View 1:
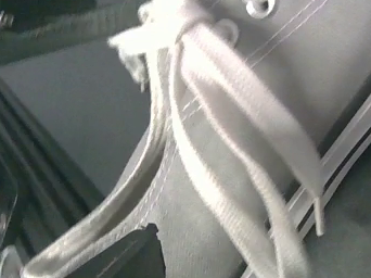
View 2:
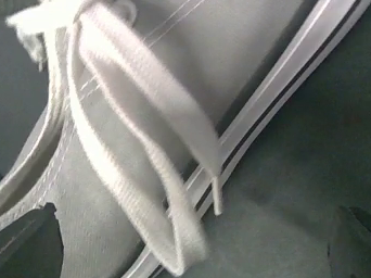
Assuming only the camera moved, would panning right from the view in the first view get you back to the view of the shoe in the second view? yes
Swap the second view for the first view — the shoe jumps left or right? right
